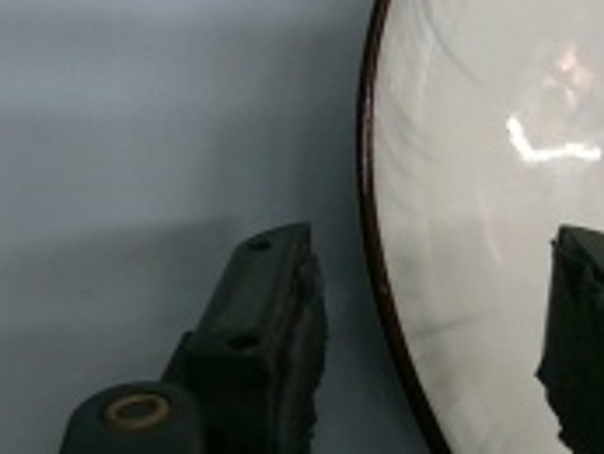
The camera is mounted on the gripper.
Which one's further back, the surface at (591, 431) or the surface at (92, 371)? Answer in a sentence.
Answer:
The surface at (92, 371) is the farther one.
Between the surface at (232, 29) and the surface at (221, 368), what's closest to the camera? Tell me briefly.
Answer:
The surface at (221, 368), it seems.
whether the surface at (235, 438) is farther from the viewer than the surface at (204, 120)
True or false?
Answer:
false
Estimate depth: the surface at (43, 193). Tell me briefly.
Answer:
12.3 cm from the camera.
